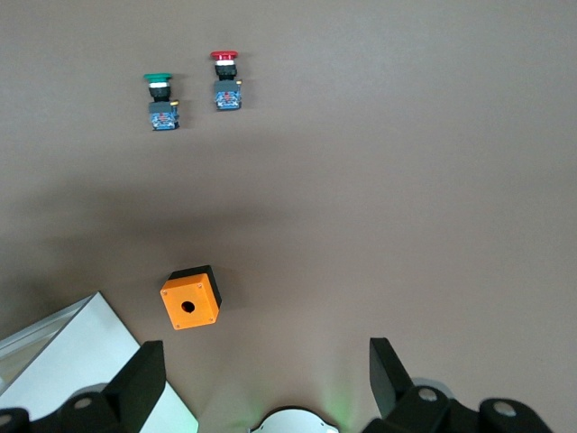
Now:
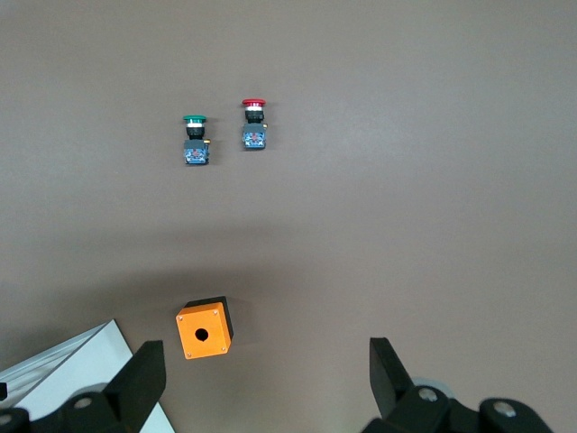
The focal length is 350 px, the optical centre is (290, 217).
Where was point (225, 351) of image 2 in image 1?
[214, 321]
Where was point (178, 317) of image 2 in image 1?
[163, 292]
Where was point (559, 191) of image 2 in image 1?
[564, 146]
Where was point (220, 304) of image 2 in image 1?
[205, 275]
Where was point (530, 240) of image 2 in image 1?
[527, 198]
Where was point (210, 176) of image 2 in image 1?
[182, 141]
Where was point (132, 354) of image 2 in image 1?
[122, 323]
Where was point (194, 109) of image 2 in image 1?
[156, 64]
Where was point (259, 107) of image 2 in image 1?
[230, 61]
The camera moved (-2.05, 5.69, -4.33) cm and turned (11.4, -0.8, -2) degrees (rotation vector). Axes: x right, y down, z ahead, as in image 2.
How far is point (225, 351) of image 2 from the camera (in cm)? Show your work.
Match in image 1: (214, 321)
Lens distortion: small
With the camera's turn undone = (214, 321) rotated by (-11.4, 0.8, 2) degrees = (208, 399)
Shift in y = 399 - 351 = 48 px
Pixels from centre = 399 - 217 = 182 px
Depth = (focal length · move down - pixels from centre · move ahead) / shift = (350 · 5.69 - 182 · (-4.33)) / 48 = (1991.5 - (-788.06)) / 48 = 2779.56 / 48 = 57.9 cm
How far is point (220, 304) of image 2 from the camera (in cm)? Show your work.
Match in image 1: (205, 275)
Lens distortion: small
With the camera's turn undone = (205, 275) rotated by (-11.4, 0.8, 2) degrees = (202, 346)
Shift in y = 346 - 304 = 42 px
Pixels from centre = 346 - 217 = 129 px
Depth = (focal length · move down - pixels from centre · move ahead) / shift = (350 · 5.69 - 129 · (-4.33)) / 42 = (1991.5 - (-558.57)) / 42 = 2550.07 / 42 = 60.7 cm
